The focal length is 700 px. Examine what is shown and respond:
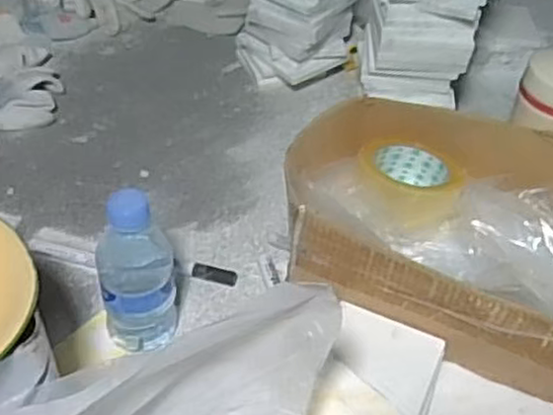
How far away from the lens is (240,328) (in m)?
0.414

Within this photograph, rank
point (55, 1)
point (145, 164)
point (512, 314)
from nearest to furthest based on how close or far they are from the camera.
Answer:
point (512, 314) → point (145, 164) → point (55, 1)

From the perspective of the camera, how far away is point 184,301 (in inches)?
26.68

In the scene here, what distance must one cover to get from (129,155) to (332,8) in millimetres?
305

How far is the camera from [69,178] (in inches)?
31.05

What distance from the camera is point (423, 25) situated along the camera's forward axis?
28.17 inches

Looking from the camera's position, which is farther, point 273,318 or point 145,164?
point 145,164

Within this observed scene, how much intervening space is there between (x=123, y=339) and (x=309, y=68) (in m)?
0.427

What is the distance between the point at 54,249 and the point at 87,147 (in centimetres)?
16.0

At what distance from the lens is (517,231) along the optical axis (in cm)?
68.3

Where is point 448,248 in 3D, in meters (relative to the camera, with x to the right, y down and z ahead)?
(0.164, 0.038, 0.661)

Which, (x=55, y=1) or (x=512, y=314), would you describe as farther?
(x=55, y=1)

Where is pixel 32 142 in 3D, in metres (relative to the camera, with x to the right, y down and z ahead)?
(-0.285, -0.077, 0.822)

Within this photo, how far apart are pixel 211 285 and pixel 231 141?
220 millimetres

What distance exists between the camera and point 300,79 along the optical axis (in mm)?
891

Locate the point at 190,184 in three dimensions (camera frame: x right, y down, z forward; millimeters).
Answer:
(-97, -27, 791)

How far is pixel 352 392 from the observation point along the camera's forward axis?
502 mm

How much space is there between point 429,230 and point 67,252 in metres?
0.358

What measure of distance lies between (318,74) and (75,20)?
358mm

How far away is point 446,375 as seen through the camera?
62.3cm

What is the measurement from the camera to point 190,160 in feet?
2.684

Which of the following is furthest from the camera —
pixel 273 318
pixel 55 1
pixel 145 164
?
pixel 55 1
